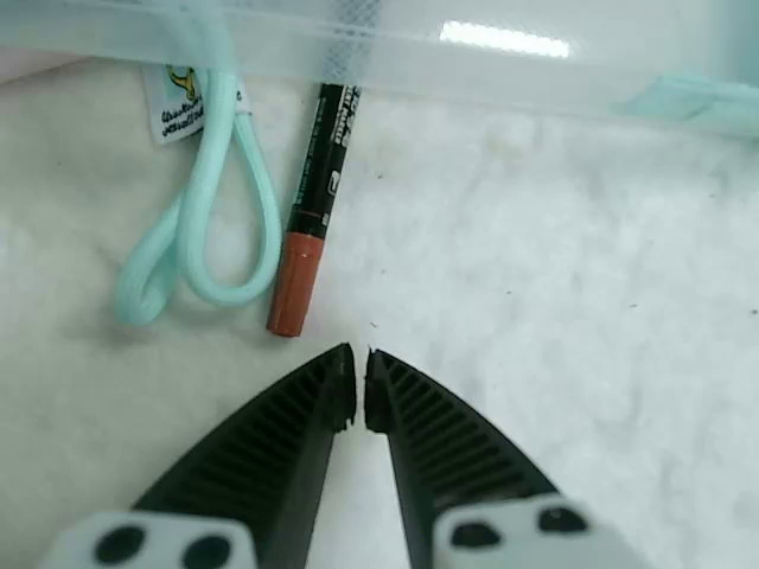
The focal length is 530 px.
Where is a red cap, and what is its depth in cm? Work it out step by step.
Position in the image: (295, 285)
Endpoints: (281, 336), (306, 234)
Apparent size = √((306 - 281)² + (336 - 234)²) = 105 px
True size ≈ 2.9 cm
Depth = focal length × true size / apparent size = 530 × 2.9 / 105 = 14.6 cm
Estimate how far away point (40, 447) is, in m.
0.14
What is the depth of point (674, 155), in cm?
18.0
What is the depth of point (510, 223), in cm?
17.1
